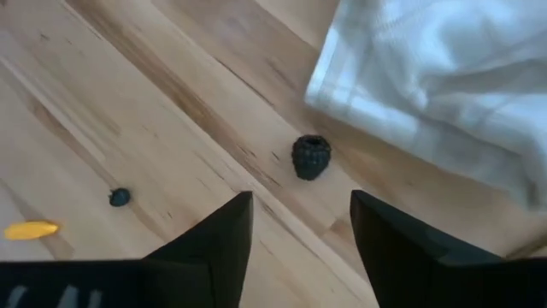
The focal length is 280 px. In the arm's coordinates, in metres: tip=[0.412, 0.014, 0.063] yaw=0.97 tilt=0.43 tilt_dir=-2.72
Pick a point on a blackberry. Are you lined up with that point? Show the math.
Blackberry: at (310, 146)
Spot straight below the gripper: (334, 171)
Error right in the image ~ -0.011 m
Error up in the image ~ 0.016 m
Image right, in the arm's axes = (cos(yaw), sin(yaw)) = (cos(0.97), sin(0.97)) = (0.565, 0.825)
Image up, in the arm's axes = (-sin(yaw), cos(yaw)) = (-0.825, 0.565)
Move = error right * image right + error up * image up = -0.011 * (0.565, 0.825) + 0.016 * (-0.825, 0.565) = (-0.019, 0.000) m
New position = tip + move = (0.412, 0.014) + (-0.019, 0.000) = (0.393, 0.014) m
Length of the move = sqrt((-0.019)**2 + 0.000**2) = 0.019 m
Lined up (within 0.02 m)? 0.019 < 0.02, so yes
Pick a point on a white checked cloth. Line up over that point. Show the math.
White checked cloth: at (430, 76)
Spot straight below the gripper: (334, 171)
Error right in the image ~ 0.046 m
Error up in the image ~ 0.052 m
Image right, in the arm's axes = (cos(yaw), sin(yaw)) = (cos(0.97), sin(0.97)) = (0.565, 0.825)
Image up, in the arm's axes = (-sin(yaw), cos(yaw)) = (-0.825, 0.565)
Move = error right * image right + error up * image up = 0.046 * (0.565, 0.825) + 0.052 * (-0.825, 0.565) = (-0.017, 0.067) m
New position = tip + move = (0.412, 0.014) + (-0.017, 0.067) = (0.395, 0.081) m
Length of the move = sqrt((-0.017)**2 + 0.067**2) = 0.069 m
Lined up already (within 0.02 m)? 0.069 >= 0.02, so no
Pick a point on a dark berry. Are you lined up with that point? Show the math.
Dark berry: at (120, 197)
Spot straight below the gripper: (334, 171)
Error right in the image ~ -0.162 m
Error up in the image ~ -0.031 m
Image right, in the arm's axes = (cos(yaw), sin(yaw)) = (cos(0.97), sin(0.97)) = (0.565, 0.825)
Image up, in the arm's axes = (-sin(yaw), cos(yaw)) = (-0.825, 0.565)
Move = error right * image right + error up * image up = -0.162 * (0.565, 0.825) + (-0.031) * (-0.825, 0.565) = (-0.066, -0.151) m
New position = tip + move = (0.412, 0.014) + (-0.066, -0.151) = (0.346, -0.137) m
Length of the move = sqrt((-0.066)**2 + (-0.151)**2) = 0.165 m
Lined up (within 0.02 m)? 0.165 >= 0.02, so no
